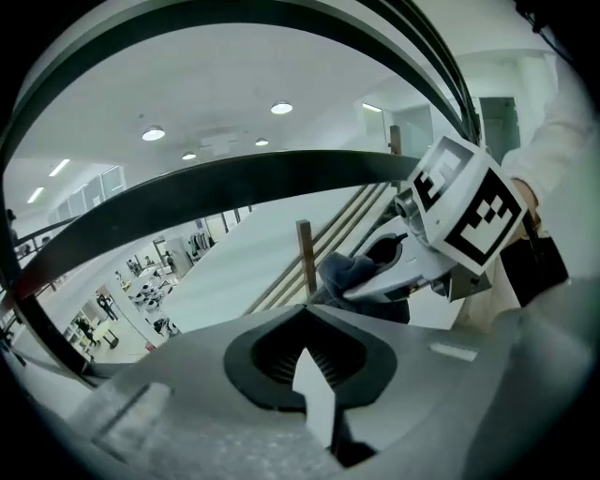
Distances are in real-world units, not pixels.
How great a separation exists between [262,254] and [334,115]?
12.823ft

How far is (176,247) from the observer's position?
572.0 cm

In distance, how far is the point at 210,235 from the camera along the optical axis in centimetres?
675.1

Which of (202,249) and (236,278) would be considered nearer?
(236,278)

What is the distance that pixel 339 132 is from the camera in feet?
10.694

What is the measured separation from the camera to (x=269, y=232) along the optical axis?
1614mm

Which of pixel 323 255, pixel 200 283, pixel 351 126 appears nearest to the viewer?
pixel 200 283

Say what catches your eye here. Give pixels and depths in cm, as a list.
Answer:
- cloth [348, 275]: 15.9 cm

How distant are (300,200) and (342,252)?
3.336ft

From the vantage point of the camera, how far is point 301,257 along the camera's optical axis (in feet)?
6.012

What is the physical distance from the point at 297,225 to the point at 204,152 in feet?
20.101

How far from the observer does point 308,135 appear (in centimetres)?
439.7

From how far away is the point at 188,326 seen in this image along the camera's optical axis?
1.477m

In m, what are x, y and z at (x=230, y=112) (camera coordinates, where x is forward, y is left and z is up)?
(3.517, 2.414, 4.106)

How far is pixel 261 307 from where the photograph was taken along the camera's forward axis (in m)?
1.805

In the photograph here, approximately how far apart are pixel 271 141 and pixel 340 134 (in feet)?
14.096

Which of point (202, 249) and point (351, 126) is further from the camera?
point (202, 249)

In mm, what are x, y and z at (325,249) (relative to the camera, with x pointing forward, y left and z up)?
(1962, -316, -183)
